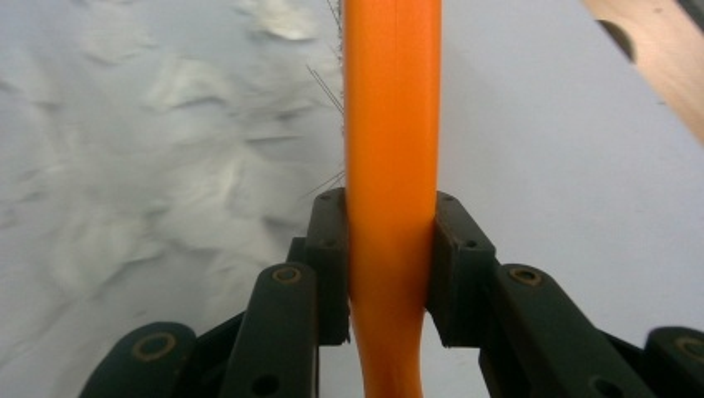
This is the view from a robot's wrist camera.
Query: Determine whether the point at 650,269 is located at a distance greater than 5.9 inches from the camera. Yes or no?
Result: Yes.
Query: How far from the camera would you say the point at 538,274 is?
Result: About 2.8 inches.
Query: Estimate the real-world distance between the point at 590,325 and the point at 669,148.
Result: About 10.6 inches.
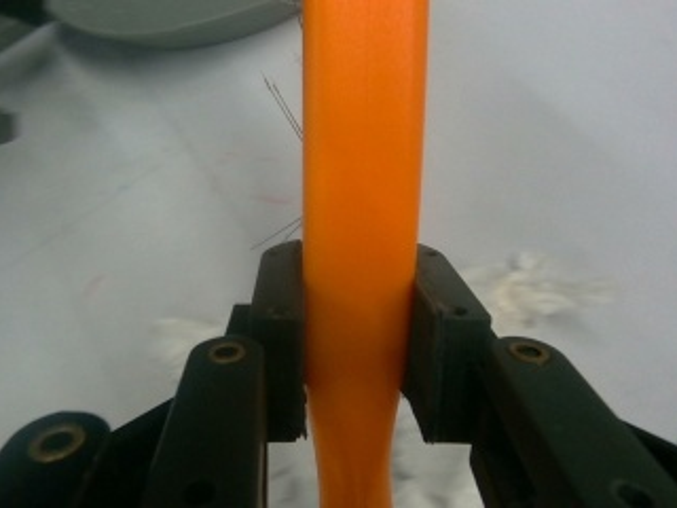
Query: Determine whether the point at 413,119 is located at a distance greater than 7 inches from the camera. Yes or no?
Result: No.
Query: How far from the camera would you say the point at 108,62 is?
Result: About 10.8 inches.
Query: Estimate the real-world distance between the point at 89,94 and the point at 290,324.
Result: About 10.3 inches.
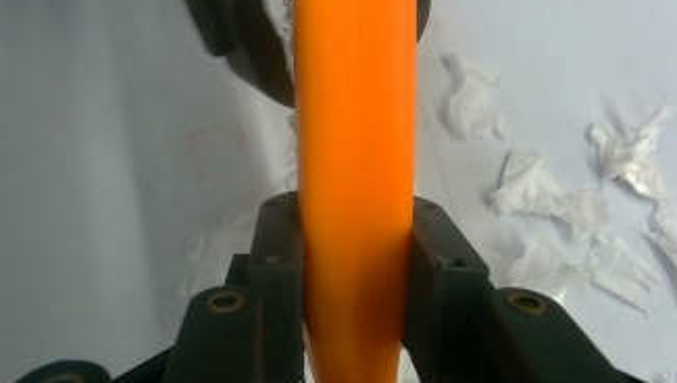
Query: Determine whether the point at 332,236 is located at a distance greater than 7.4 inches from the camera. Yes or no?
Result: No.
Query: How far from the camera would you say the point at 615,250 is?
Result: About 9.3 inches.
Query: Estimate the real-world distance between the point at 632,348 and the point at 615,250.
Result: About 1.9 inches.
